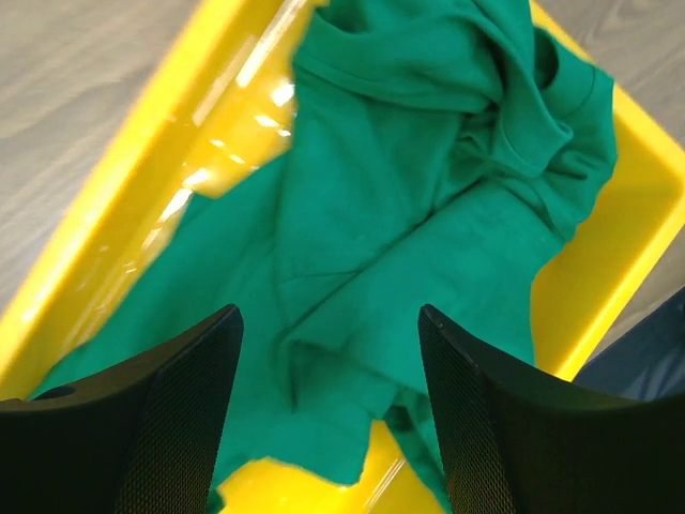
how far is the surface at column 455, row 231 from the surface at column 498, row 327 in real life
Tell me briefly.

About 0.054m, straight-line.

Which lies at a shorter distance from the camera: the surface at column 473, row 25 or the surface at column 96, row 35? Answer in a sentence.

It's the surface at column 473, row 25.

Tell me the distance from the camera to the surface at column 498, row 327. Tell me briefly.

Approximately 0.217m.

